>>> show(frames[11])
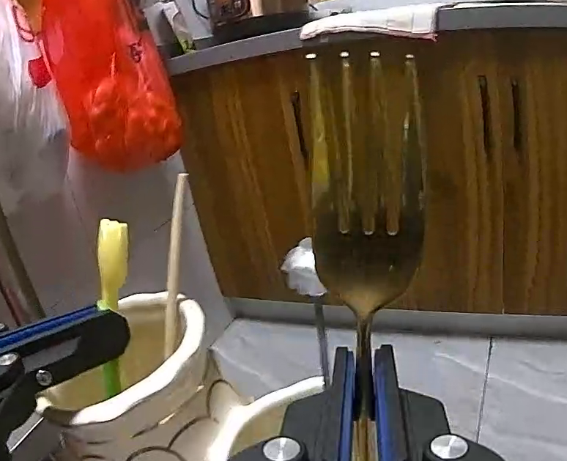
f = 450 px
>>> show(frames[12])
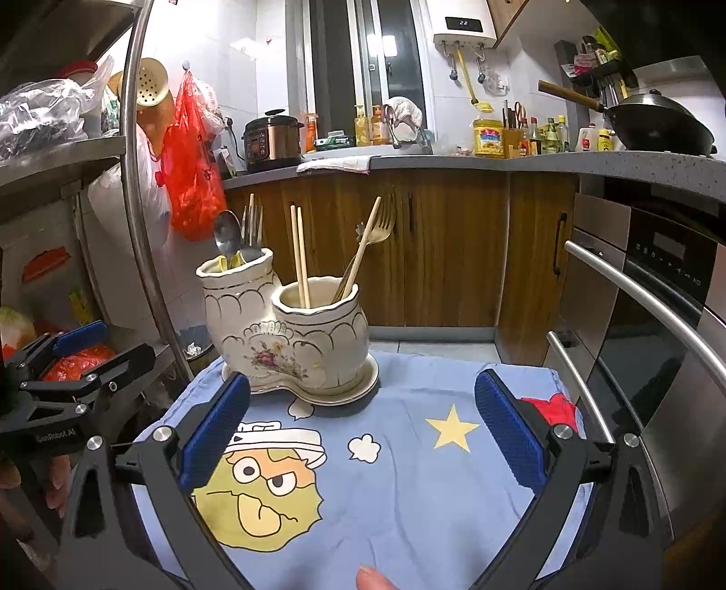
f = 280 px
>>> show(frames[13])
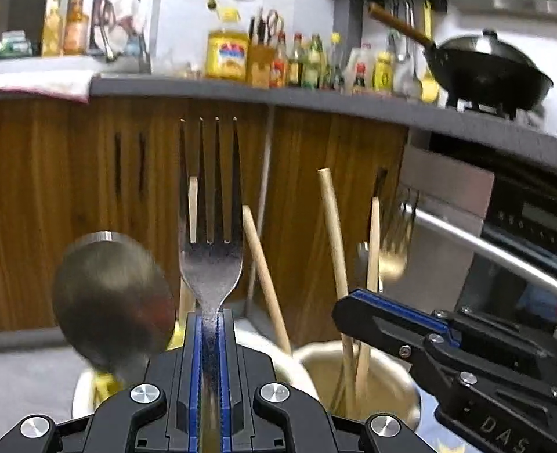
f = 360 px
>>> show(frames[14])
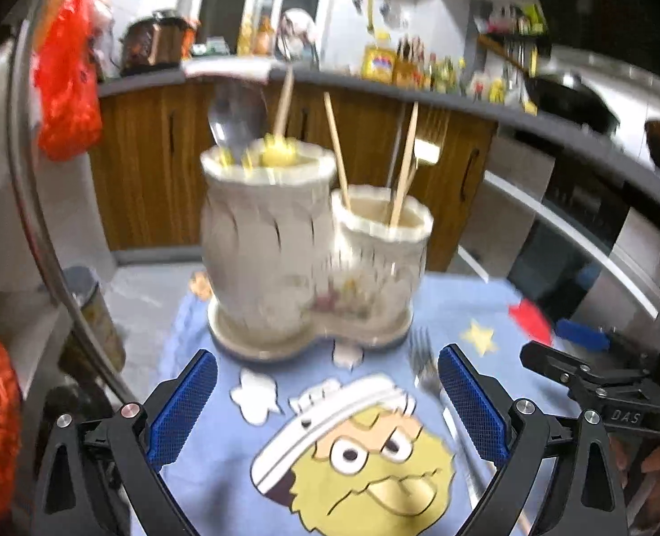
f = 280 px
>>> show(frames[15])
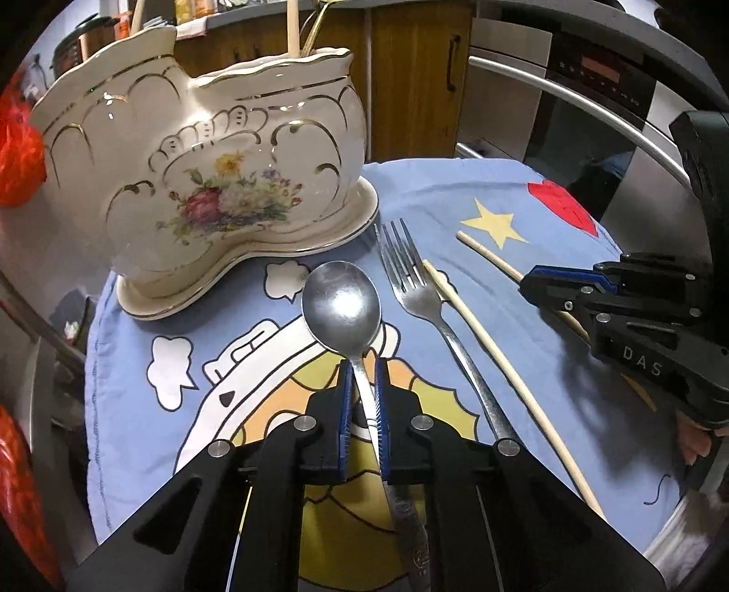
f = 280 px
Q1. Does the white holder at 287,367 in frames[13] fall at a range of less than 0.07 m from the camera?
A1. No.

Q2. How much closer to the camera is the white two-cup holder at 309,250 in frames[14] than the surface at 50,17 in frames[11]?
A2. 0.493 m.

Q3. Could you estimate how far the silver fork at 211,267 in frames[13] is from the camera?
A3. 0.145 m.

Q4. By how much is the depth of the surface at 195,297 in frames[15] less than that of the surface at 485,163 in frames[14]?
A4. 0.463 m.

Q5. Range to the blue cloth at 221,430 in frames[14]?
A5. 0.160 m.

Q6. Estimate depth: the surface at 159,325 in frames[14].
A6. 0.821 m.

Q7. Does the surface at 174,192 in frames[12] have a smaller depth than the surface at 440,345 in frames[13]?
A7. No.

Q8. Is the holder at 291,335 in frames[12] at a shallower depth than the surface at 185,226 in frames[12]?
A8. Yes.

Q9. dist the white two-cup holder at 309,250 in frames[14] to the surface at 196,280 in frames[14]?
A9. 0.176 m.

